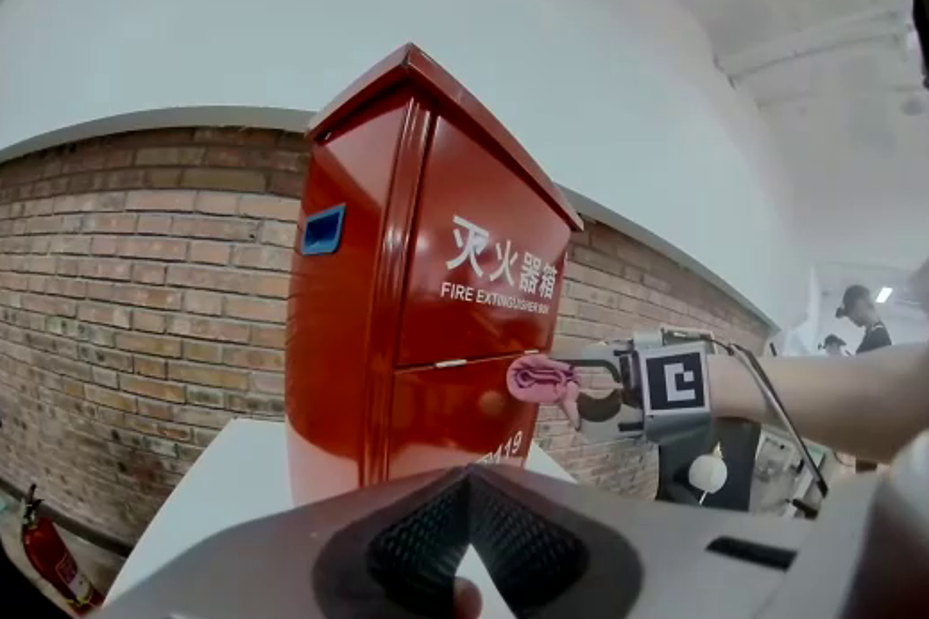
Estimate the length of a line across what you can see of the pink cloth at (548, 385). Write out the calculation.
Actual size ≈ 5.2 cm
Edges: (540, 403), (561, 361)
Size in the image = √((561 − 540)² + (403 − 361)²) = 47 px
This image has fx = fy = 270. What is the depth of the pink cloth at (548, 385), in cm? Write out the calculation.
Distance = focal length × actual size / size in the image = 270 × 5.2 / 47 = 29.9 cm
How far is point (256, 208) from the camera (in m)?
0.497
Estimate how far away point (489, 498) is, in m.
0.092
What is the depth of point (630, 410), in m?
0.204
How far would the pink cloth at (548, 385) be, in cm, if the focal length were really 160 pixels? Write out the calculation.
Distance = focal length × actual size / size in the image = 160 × 5.2 / 47 = 17.7 cm
